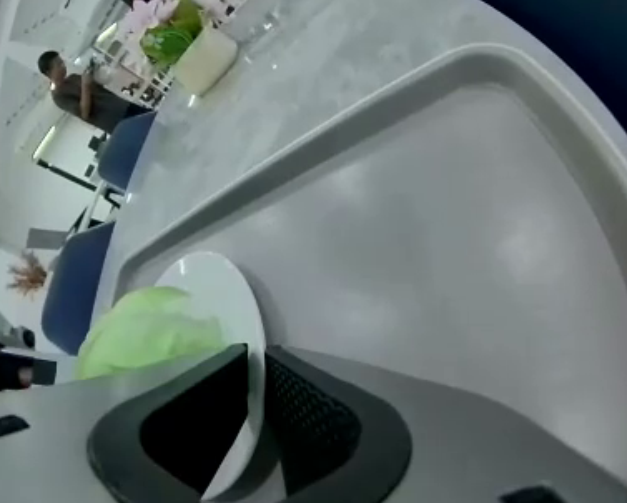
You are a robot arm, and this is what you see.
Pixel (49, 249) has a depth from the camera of 97.1 cm.
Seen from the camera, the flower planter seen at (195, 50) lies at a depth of 31.0 cm.
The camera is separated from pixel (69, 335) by 38.0 cm.
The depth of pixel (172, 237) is 20.2 cm.
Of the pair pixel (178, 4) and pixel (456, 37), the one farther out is pixel (178, 4).
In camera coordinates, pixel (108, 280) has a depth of 36.1 cm.
